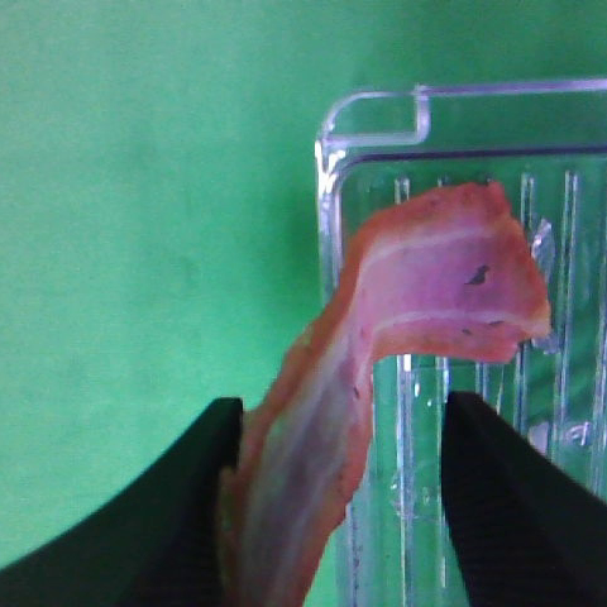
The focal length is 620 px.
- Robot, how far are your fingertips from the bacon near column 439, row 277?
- Right now, the bacon near column 439, row 277 is 6.3 centimeters from the gripper tips.
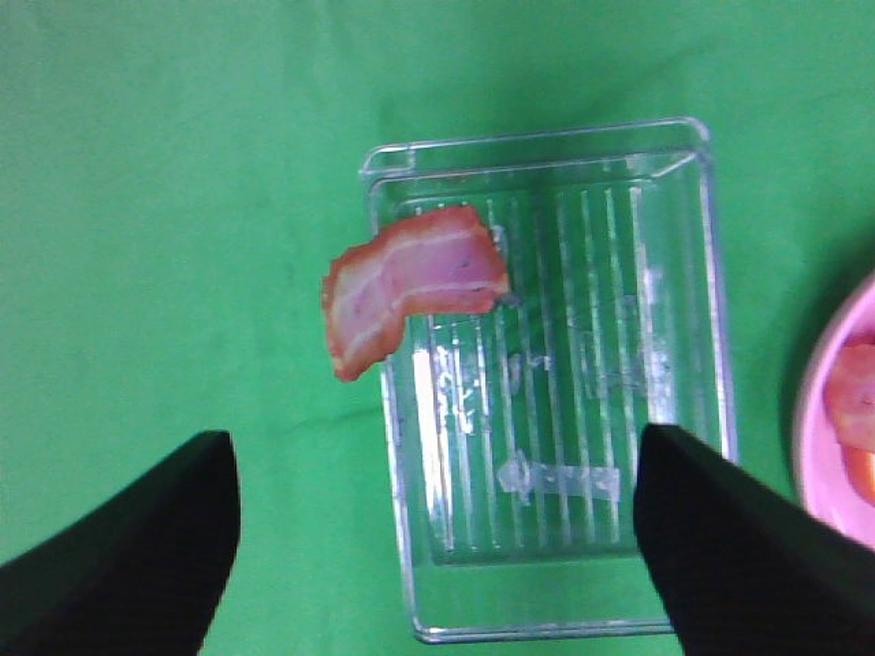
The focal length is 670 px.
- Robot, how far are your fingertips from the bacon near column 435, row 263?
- Right now, the bacon near column 435, row 263 is 19.0 centimeters from the gripper tips.
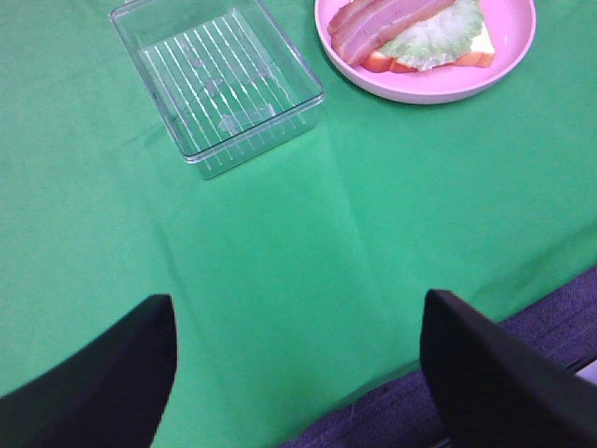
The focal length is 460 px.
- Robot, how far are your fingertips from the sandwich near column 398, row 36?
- Right now, the sandwich near column 398, row 36 is 38.1 centimeters from the gripper tips.
